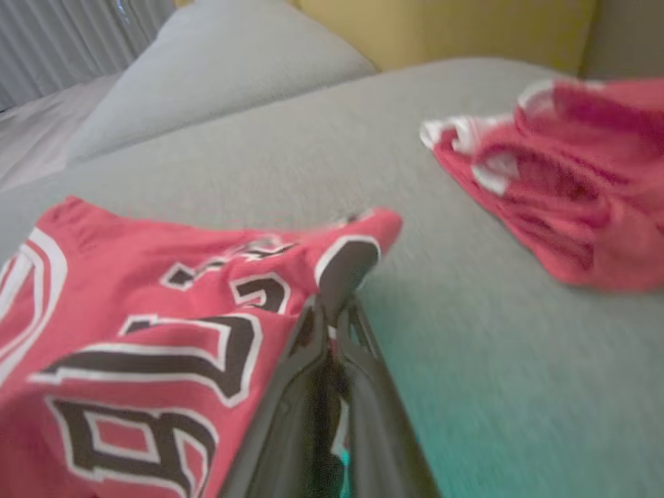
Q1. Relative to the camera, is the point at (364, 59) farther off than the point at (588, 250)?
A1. Yes.

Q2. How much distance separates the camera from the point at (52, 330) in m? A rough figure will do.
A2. Roughly 0.15 m.

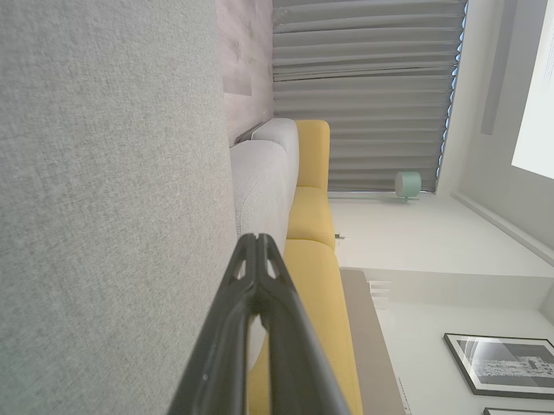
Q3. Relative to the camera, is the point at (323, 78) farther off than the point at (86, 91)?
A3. Yes.

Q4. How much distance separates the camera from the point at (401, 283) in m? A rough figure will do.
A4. Roughly 1.96 m.

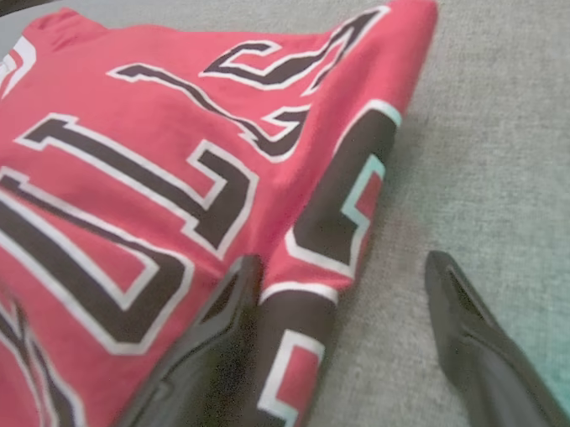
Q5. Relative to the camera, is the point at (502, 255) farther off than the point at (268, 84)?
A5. No.

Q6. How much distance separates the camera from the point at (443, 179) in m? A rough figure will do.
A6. Roughly 0.11 m.

